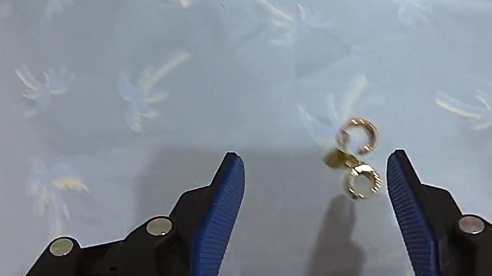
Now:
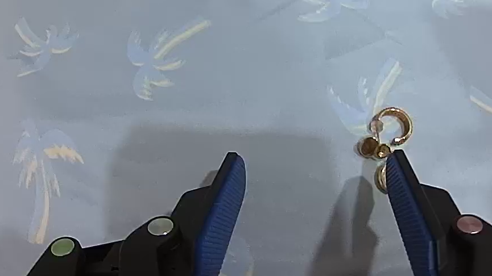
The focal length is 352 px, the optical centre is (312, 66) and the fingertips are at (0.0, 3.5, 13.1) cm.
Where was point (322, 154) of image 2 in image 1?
[295, 168]
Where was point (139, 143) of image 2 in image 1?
[135, 171]
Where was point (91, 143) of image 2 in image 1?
[93, 174]
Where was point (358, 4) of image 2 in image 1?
[325, 22]
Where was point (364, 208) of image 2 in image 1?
[338, 217]
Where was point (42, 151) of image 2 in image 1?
[52, 183]
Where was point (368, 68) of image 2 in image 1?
[336, 83]
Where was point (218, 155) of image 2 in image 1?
[216, 160]
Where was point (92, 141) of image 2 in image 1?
[94, 172]
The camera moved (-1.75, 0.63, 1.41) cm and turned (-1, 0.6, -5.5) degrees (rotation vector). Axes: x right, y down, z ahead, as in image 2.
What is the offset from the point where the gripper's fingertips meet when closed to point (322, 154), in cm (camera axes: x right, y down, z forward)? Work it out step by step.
In image 1: (295, 168)
Lens distortion: small
Corrected for the turn = (295, 168) rotated by (1, -0.6, 5.5) degrees = (282, 159)
Parallax in x = 282 − 322 = -40 px
Pixels from centre = 282 − 312 = -30 px
Depth = (focal length × move right − pixels from centre × move ahead) / parallax = (352 × (-1.75) − (-30) × 1.41) / (-40) = (-616 − (-42.3)) / (-40) = -573.7 / (-40) = 14.3 cm
Right of the camera = (x − centre x) × depth / focal length = (322 − 312) × 14.3 / 352 = 0.4 cm
Down from the camera = (y − centre y) × depth / focal length = (154 − 66) × 14.3 / 352 = 3.6 cm
Offset = (right, down, depth) − fingertips = (0.4, 3.6, 14.3) − (0.0, 3.5, 13.1) = (0.4, 0.1, 1.2) cm
Is that point where the fingertips would close? maybe
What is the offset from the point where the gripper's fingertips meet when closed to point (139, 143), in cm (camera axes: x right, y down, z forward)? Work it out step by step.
In image 1: (135, 171)
Lens distortion: too large to triangulate
Depth ≈ 13.3 cm
Right of the camera ≈ -7.3 cm
Down from the camera ≈ 3.3 cm
Offset = (right, down, depth) − fingertips = (-7.3, 3.3, 13.3) − (0.0, 3.5, 13.1) = (-7.3, -0.2, 0.2) cm
Is that point where the fingertips would close? no
